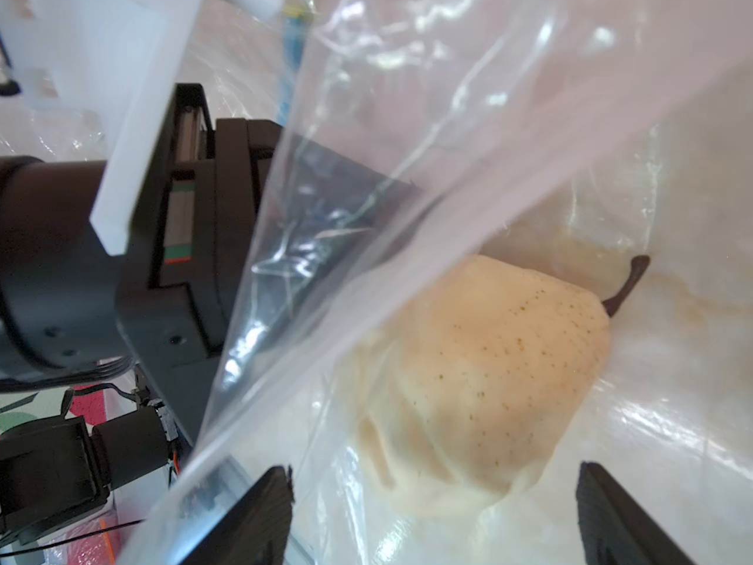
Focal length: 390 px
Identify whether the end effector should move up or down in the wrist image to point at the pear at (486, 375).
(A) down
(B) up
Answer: B
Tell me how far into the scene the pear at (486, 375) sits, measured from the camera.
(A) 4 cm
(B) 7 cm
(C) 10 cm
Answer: C
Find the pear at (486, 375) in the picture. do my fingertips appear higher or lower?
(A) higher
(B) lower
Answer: B
